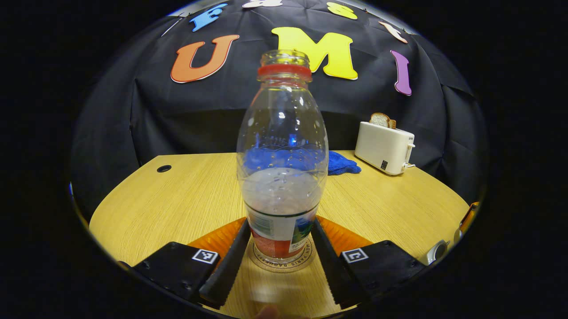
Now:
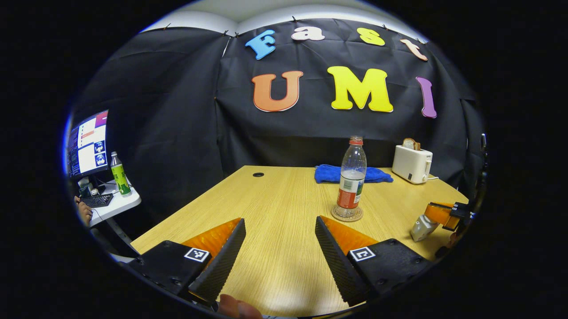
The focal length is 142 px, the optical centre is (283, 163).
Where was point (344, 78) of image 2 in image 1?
[292, 37]
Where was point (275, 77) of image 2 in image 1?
[204, 44]
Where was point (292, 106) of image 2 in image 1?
[214, 72]
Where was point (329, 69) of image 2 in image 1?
[274, 29]
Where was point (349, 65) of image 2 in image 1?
[303, 27]
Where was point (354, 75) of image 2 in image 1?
[307, 36]
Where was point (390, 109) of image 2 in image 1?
[354, 76]
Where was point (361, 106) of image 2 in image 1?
[312, 69]
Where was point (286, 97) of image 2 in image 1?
[210, 62]
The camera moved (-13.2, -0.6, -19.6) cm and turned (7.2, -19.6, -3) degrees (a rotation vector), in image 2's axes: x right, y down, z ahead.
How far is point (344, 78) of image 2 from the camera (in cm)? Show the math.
In image 1: (292, 37)
Lens distortion: too large to triangulate
Depth by eye ≈ 57.0 cm
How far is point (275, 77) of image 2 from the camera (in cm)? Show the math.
In image 1: (204, 44)
Lens distortion: too large to triangulate
Depth by eye ≈ 66.3 cm
